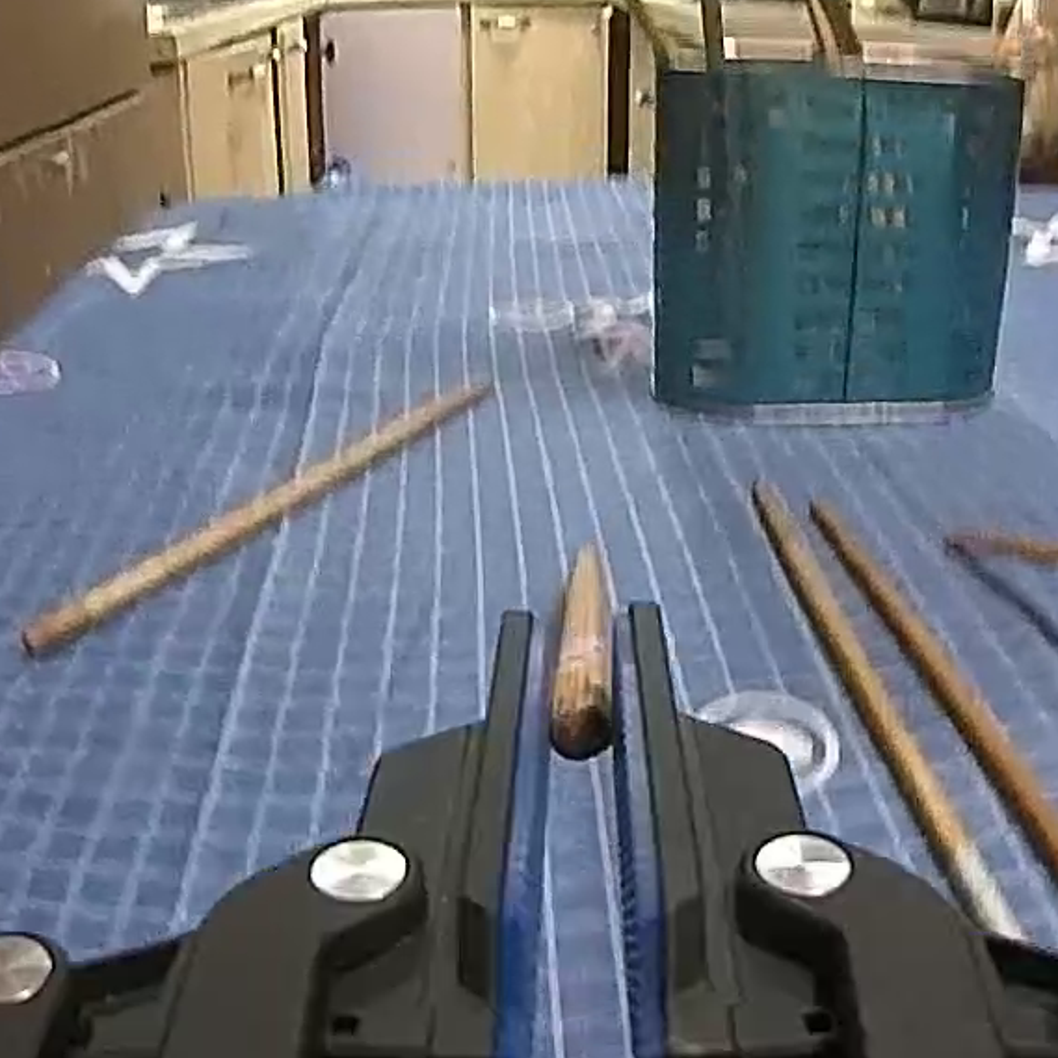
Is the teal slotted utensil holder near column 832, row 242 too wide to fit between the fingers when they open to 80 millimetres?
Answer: yes
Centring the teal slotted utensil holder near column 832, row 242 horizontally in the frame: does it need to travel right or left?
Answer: left
